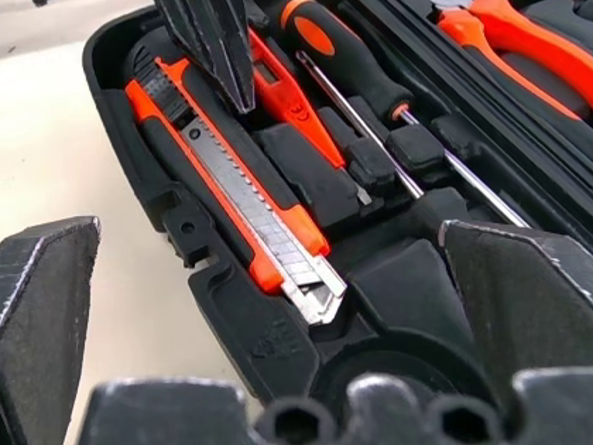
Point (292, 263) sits 198 millimeters from the camera.
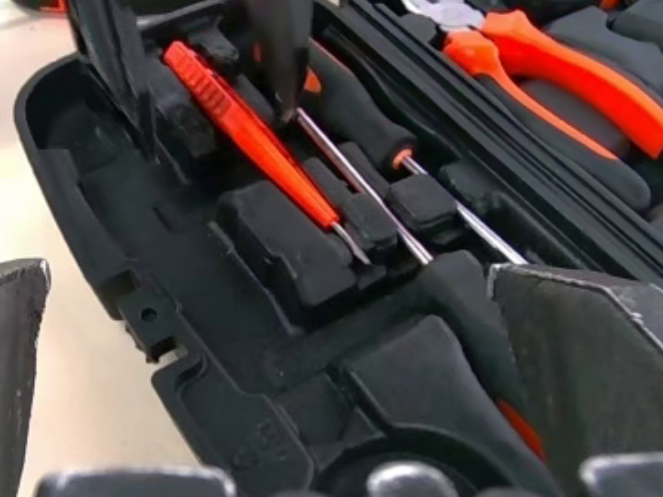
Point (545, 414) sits 95 millimeters from the camera.
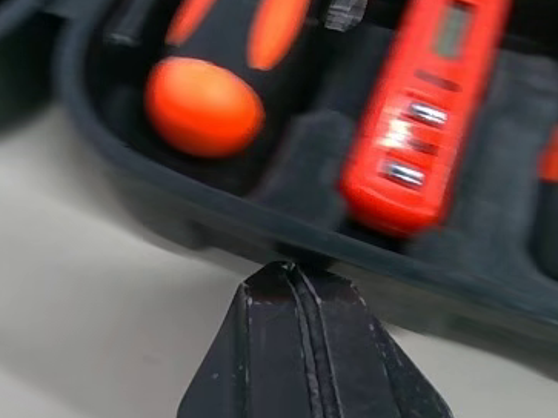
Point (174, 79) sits 108 millimeters from the camera.
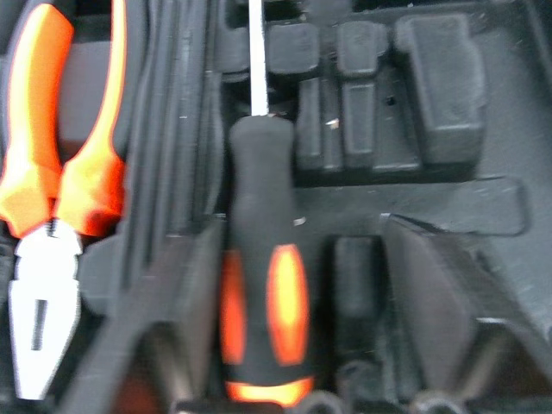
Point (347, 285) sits 96 millimeters from the camera.
